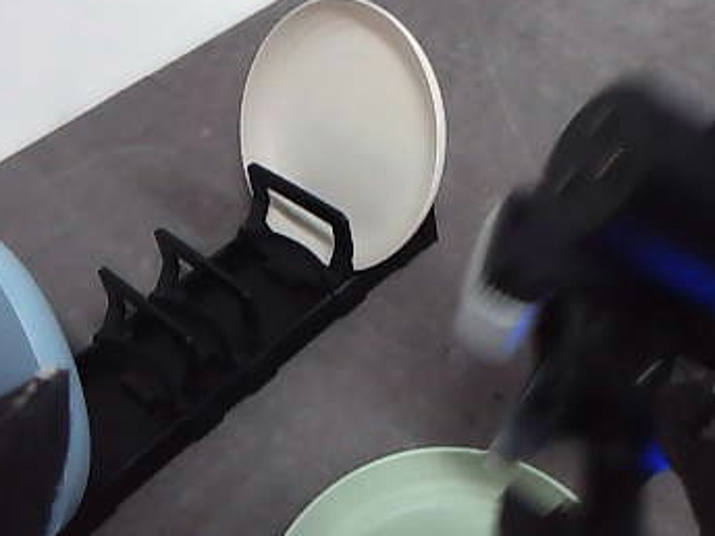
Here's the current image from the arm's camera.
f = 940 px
Input: Give me the depth of the spot at pixel (375, 131). Measure in cm. Answer in a sentence.
Output: I'd estimate 69.0 cm.
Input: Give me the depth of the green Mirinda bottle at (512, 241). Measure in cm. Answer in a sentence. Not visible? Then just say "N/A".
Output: N/A
Input: Could you work out the distance between the spot at pixel (173, 449) and the spot at pixel (439, 123), in cm? Answer in a sentence.
Output: I get 27.8 cm.
